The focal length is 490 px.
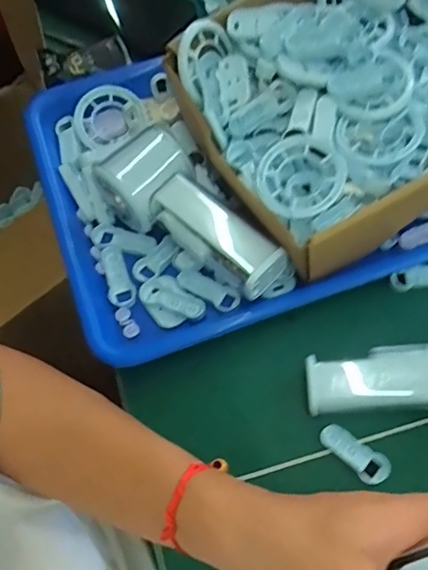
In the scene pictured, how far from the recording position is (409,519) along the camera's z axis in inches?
7.89

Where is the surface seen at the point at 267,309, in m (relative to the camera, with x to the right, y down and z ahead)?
(0.038, 0.018, 0.346)

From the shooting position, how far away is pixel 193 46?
1.189 ft

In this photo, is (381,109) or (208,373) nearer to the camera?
(381,109)

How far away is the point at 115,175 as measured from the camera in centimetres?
36.8

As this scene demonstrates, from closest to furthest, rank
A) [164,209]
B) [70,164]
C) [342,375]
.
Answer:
[342,375], [164,209], [70,164]

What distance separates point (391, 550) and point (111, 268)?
279 mm

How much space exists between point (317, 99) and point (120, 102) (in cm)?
17.7

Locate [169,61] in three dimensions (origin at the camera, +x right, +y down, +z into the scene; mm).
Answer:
(-29, -155, 373)

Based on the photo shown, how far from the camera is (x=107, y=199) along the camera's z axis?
0.40 metres

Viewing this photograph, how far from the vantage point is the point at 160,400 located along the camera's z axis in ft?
1.26

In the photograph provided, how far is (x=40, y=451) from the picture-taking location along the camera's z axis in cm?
26.4

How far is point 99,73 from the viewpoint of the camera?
0.44 metres

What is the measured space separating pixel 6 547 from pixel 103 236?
0.757 ft

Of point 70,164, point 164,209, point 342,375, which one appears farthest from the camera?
point 70,164

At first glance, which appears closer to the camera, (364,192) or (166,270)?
(364,192)

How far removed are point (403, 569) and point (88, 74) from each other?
1.391ft

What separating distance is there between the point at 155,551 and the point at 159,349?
13.4 centimetres

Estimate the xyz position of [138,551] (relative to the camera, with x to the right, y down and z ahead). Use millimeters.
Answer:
(-49, 172, 305)

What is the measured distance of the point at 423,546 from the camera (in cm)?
19.6

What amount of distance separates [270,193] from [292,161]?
0.03 meters

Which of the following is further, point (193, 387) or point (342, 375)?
point (193, 387)

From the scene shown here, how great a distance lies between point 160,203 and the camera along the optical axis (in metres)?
0.37
